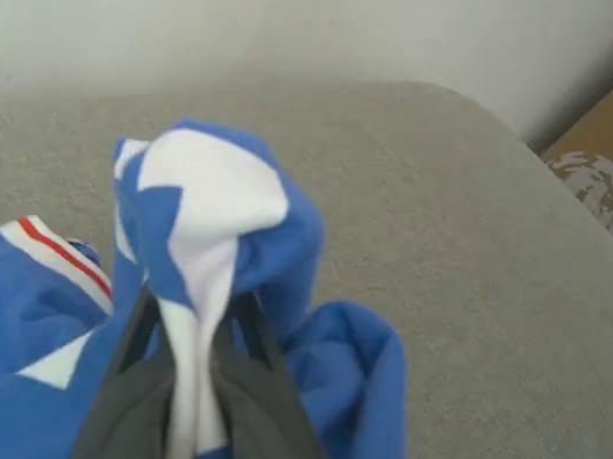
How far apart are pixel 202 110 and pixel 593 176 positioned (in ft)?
2.63

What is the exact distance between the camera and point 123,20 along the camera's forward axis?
17.17 inches

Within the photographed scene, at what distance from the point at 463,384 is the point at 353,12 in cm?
39.8

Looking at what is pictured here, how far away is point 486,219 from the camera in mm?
413

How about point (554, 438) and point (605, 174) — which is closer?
point (554, 438)

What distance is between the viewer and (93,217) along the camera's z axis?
10.09 inches

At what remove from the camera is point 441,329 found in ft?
1.03

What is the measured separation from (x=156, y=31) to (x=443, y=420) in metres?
0.36

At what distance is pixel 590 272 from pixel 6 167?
38.3 centimetres

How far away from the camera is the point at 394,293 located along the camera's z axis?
31.6cm

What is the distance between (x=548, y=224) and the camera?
1.483ft

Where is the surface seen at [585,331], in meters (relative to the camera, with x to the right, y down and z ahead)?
(0.165, 0.061, 0.377)

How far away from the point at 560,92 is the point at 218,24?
26.42 inches

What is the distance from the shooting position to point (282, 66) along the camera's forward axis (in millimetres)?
581

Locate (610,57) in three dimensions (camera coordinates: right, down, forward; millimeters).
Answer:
(464, -267, 953)

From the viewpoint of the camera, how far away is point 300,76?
0.60 m

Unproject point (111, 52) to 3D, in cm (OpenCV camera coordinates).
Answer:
(-16.1, -14.6, 45.5)

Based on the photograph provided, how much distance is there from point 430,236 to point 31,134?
238mm

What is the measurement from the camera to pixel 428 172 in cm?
42.1
